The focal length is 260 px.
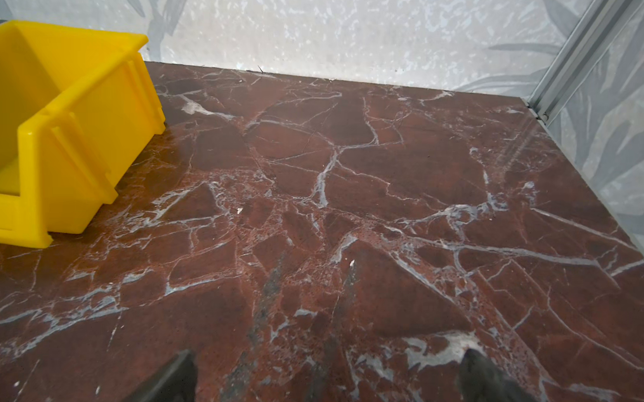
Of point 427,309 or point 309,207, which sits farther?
point 309,207

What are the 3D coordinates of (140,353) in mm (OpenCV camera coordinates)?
(-106, 84, 152)

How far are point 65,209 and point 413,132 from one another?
0.319 m

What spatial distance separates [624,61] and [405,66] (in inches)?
10.01

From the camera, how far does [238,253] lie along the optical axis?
19.7 cm

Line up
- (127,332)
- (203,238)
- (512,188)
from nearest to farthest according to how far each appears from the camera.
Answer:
(127,332) < (203,238) < (512,188)

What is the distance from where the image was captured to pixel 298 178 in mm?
251

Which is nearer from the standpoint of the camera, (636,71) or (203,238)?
(203,238)

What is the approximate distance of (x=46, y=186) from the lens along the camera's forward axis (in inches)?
6.37

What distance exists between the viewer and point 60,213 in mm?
175

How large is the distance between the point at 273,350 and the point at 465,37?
43.7 cm

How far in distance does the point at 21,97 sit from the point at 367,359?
0.355 meters

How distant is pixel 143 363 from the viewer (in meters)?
0.148

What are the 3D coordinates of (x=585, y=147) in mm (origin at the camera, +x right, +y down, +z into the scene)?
(359, -67, 354)

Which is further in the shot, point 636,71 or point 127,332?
point 636,71

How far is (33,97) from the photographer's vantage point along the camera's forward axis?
25.0cm

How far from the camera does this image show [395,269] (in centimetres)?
19.5

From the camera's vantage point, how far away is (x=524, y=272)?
0.655ft

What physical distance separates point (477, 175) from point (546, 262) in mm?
96

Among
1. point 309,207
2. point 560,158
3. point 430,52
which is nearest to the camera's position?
point 309,207

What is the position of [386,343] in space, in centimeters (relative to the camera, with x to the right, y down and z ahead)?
(4.1, 8.4, 16.2)

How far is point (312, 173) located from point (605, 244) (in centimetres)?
26.2

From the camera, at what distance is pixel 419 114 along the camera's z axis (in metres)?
0.335
